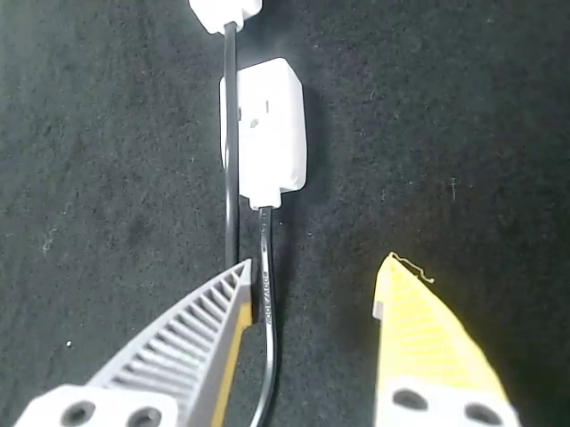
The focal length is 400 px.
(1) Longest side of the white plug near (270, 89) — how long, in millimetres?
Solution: 56 millimetres or so.
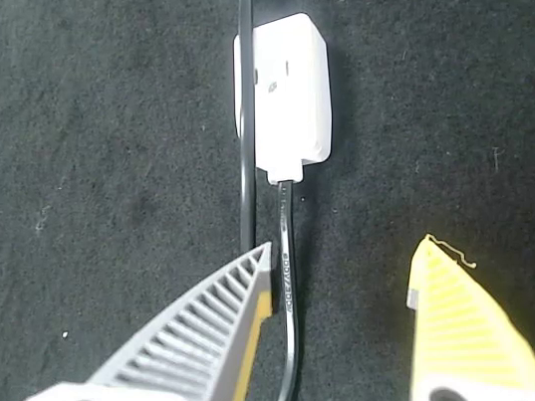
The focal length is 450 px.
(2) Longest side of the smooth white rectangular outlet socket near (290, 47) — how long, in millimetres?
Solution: 56 millimetres or so.
